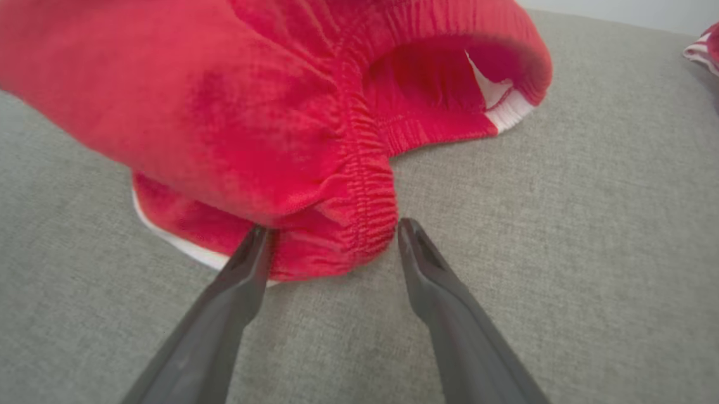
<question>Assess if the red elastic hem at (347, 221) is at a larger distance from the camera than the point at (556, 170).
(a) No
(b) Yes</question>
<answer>(a) No</answer>
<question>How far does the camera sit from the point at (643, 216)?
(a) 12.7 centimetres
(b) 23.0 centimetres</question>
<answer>(a) 12.7 centimetres</answer>
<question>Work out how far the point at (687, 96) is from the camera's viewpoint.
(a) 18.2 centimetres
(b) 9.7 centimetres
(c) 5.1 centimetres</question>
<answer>(a) 18.2 centimetres</answer>
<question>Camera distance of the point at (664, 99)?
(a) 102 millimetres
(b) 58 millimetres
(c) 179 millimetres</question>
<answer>(c) 179 millimetres</answer>
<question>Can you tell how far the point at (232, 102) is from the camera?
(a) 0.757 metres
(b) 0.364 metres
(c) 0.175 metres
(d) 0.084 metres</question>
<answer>(d) 0.084 metres</answer>
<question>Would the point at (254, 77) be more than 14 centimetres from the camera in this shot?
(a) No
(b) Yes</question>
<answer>(a) No</answer>
